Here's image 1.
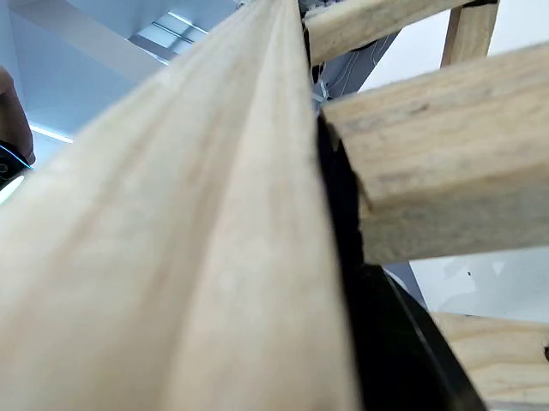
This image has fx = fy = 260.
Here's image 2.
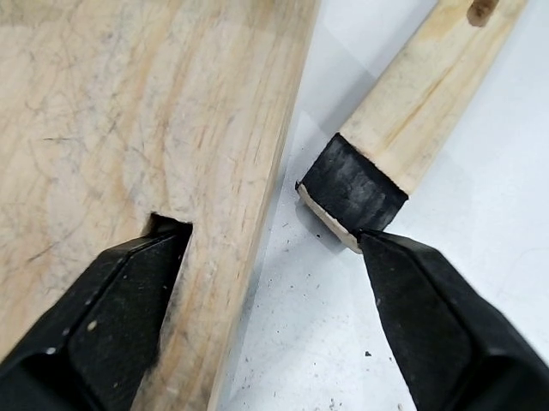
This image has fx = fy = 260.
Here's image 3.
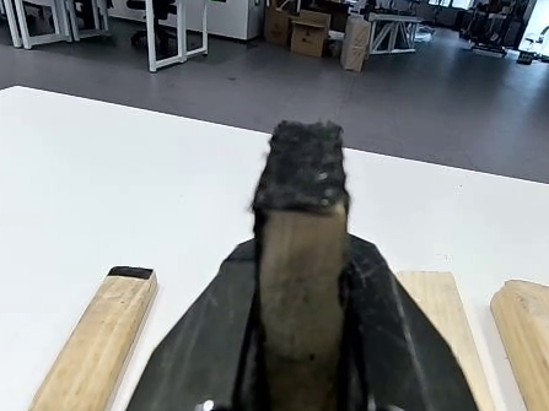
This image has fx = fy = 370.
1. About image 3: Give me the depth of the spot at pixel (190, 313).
It's about 2.6 in away.
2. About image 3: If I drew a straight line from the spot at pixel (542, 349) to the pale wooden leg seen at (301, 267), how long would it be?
I'd say 6.8 in.
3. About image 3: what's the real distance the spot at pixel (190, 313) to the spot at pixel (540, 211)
15.4 in
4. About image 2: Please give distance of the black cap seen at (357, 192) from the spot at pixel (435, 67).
Somewhere around 2.3 in.
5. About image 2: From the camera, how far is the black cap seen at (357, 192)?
Looks like 3.8 in.
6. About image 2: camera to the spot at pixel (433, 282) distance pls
It's roughly 2.4 in from the lens.
